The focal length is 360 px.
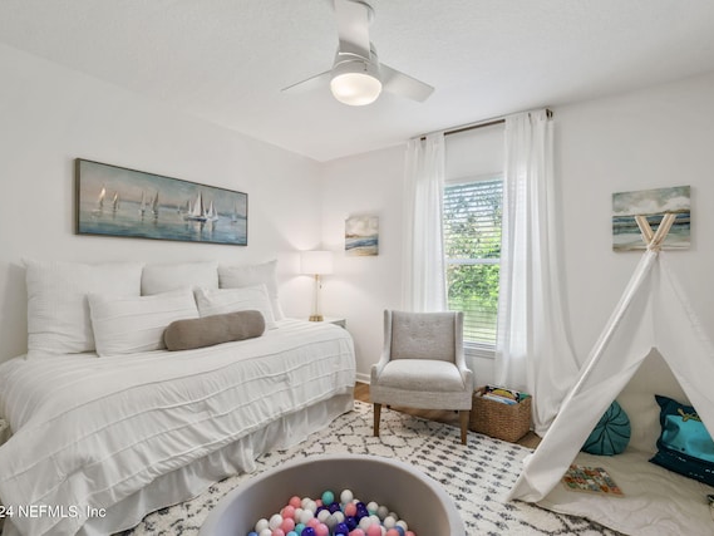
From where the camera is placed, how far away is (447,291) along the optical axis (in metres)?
3.46

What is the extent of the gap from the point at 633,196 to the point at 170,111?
11.9ft

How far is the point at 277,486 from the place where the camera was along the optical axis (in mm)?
1488

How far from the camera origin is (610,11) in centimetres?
175

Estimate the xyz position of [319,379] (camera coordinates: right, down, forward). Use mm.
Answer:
(-284, 856, 2742)

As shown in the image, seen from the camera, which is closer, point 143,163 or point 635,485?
point 635,485

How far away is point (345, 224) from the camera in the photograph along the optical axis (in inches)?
164

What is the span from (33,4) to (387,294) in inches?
127

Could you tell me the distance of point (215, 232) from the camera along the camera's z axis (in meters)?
3.29

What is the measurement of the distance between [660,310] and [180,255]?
336cm

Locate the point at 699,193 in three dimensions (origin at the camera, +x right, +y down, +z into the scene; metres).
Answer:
(2.31, -0.50, 2.32)

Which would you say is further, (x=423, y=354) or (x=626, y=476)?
(x=423, y=354)

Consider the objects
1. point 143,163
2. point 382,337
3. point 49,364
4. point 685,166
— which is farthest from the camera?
point 382,337

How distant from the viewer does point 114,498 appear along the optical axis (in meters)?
1.63

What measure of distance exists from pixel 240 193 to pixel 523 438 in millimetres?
3249

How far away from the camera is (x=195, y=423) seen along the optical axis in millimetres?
1945

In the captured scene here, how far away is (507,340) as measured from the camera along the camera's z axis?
2990mm

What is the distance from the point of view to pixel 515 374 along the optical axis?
2967 millimetres

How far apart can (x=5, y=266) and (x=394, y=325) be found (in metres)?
2.68

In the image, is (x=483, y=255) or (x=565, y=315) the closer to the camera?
(x=565, y=315)

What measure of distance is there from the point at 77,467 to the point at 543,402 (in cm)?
291

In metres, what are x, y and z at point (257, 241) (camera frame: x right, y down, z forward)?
(-1.01, -0.27, 3.69)

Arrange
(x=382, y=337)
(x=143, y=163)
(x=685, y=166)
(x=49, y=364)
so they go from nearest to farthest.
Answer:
(x=49, y=364)
(x=685, y=166)
(x=143, y=163)
(x=382, y=337)
